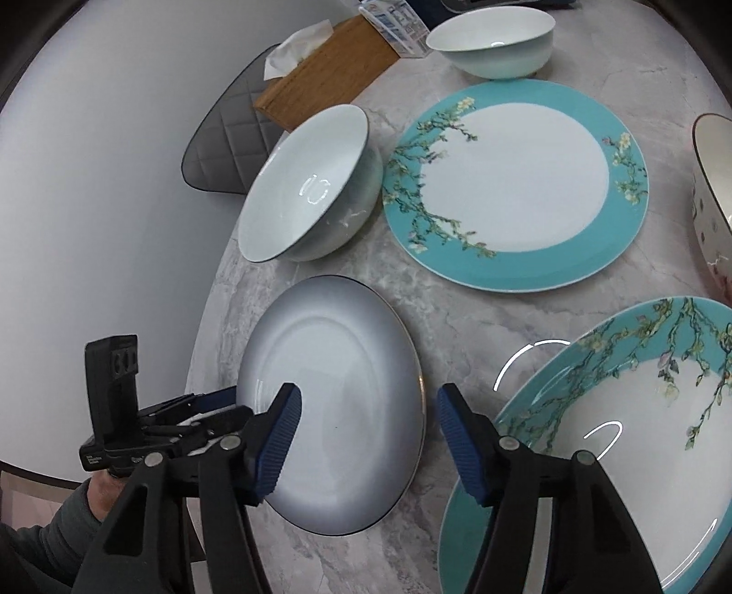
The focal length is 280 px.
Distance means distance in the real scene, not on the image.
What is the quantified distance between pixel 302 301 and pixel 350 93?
0.28 meters

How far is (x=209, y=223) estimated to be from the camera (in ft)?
2.50

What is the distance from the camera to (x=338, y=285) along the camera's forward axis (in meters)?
0.20

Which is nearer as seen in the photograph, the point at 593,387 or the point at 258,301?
the point at 593,387

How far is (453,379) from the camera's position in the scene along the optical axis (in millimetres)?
140

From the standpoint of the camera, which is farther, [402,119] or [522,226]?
[402,119]

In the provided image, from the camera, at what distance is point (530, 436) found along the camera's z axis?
0.10 m

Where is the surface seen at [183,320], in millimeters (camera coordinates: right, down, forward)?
(-576, 13, 739)

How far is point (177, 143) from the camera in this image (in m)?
0.59

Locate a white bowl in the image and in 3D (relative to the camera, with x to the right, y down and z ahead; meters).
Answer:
[311, 192], at (-0.059, -0.126, 0.264)

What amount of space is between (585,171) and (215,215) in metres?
0.94

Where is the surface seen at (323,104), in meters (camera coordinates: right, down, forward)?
(-0.058, -0.268, 0.279)

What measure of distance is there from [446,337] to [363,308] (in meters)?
0.06

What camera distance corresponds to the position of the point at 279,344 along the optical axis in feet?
0.75

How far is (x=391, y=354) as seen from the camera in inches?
6.38

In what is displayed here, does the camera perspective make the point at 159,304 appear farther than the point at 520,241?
Yes

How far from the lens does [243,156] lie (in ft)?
1.91

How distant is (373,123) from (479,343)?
0.807 feet
